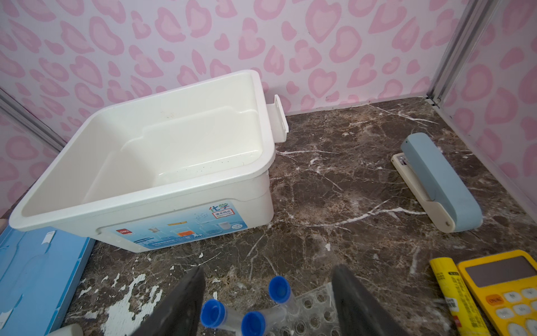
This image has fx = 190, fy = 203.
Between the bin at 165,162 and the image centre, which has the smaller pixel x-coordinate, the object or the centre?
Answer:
the object
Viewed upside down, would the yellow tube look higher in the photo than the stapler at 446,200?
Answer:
yes
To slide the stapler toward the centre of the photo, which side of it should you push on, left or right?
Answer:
right
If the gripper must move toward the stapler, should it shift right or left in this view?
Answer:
right
